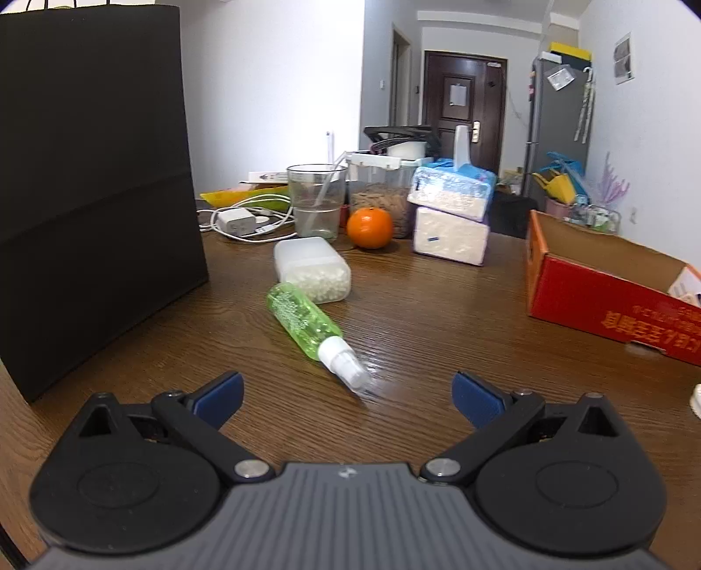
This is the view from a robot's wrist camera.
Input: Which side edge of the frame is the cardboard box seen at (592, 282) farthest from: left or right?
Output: left
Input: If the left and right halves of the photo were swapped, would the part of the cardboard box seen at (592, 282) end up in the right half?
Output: no
